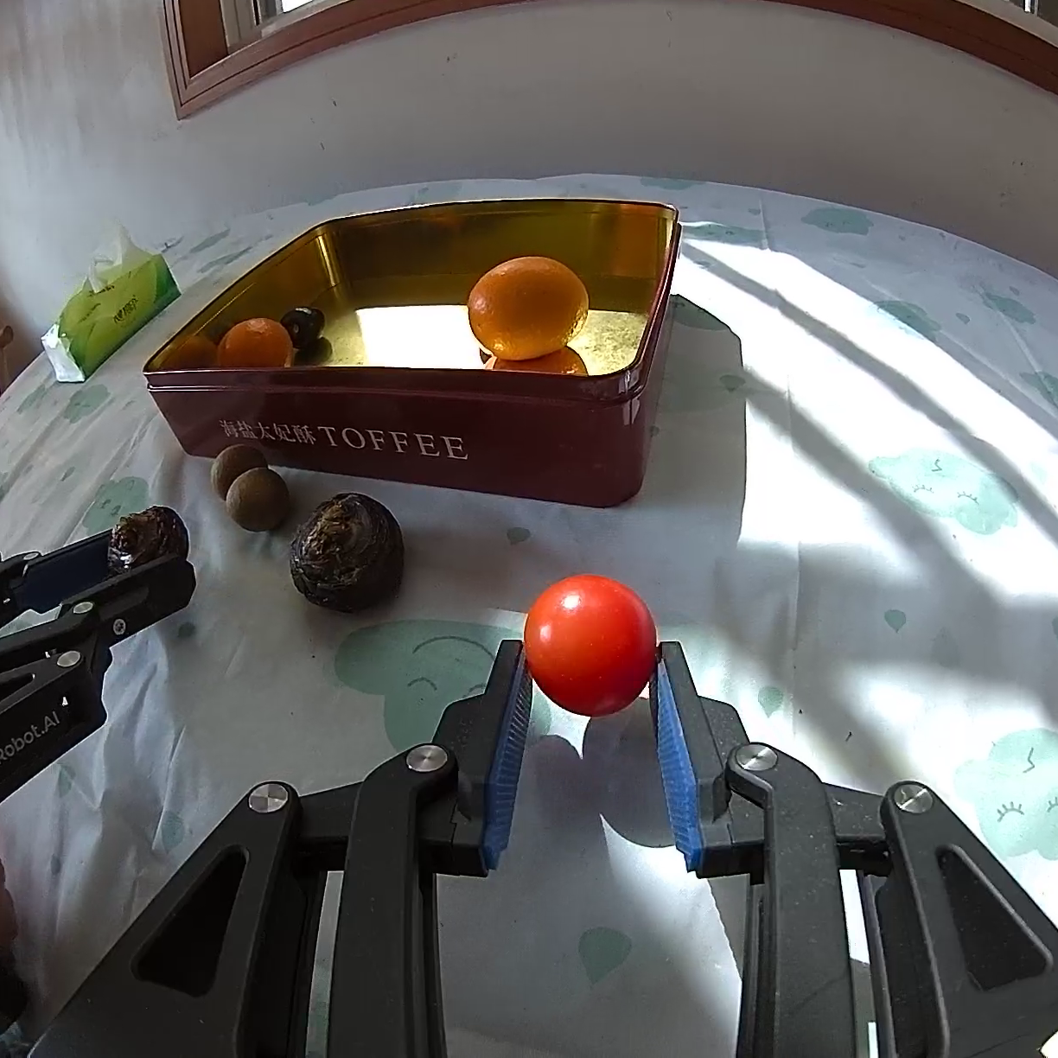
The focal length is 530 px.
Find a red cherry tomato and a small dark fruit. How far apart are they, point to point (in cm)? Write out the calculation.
Red cherry tomato: at (589, 630), depth ~ 10.5 cm
Small dark fruit: at (349, 548), depth ~ 14.4 cm
Offset in the image plane ~ 7.1 cm
Depth offset = 14.4 - 10.5 = 3.9 cm
Total distance = sqrt(offset in the image plane**2 + depth offset**2) = sqrt(7.1**2 + 3.9**2) = 8.1 cm
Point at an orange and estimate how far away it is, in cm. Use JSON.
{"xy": [527, 307], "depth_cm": 16.0}
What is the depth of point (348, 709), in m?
0.134
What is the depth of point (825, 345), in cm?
24.1
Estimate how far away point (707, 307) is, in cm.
26.6
